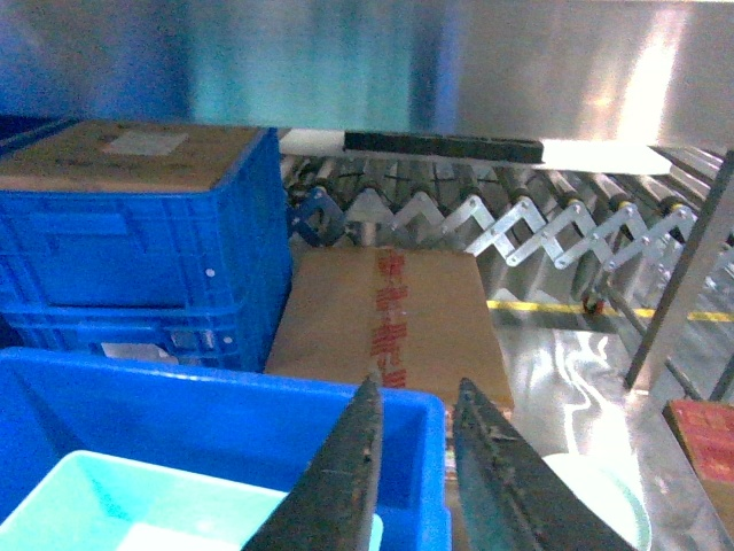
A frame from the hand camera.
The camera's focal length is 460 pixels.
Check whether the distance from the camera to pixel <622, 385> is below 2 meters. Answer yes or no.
yes
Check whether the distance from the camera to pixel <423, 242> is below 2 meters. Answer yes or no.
yes
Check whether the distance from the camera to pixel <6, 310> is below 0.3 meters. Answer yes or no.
no
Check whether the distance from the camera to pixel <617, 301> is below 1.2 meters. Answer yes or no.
no
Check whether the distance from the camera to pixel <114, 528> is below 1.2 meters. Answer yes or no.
yes
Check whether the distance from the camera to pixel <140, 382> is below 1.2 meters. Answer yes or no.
yes
